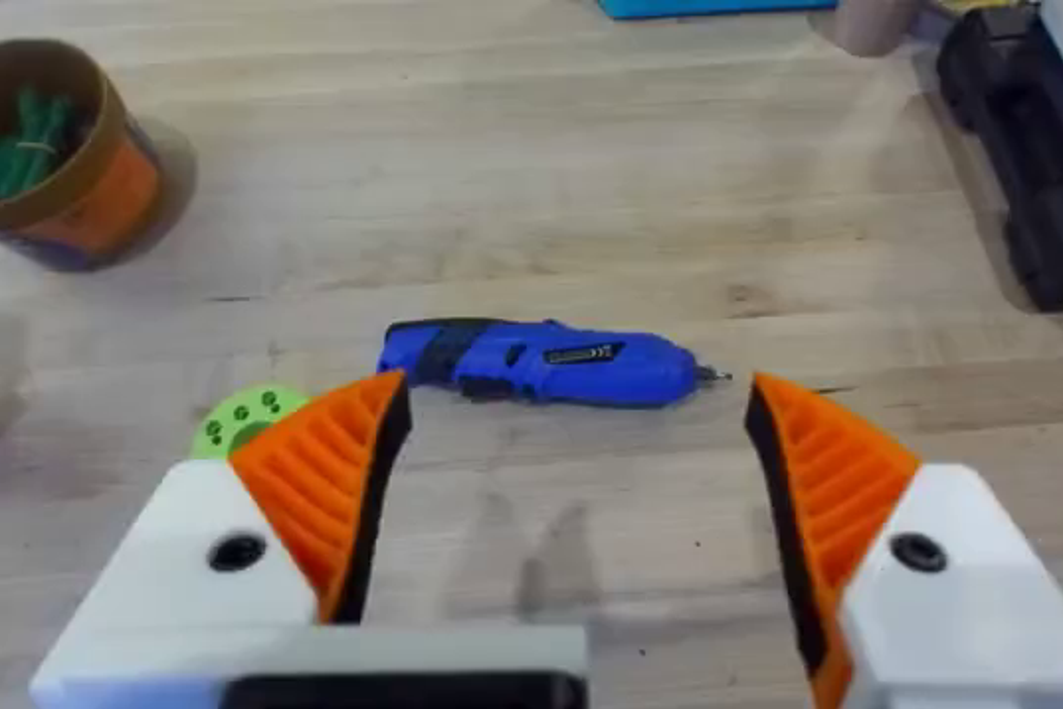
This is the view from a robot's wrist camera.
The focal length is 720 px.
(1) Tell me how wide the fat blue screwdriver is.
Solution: approx. 0.048 m
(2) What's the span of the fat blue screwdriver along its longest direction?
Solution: approx. 0.222 m
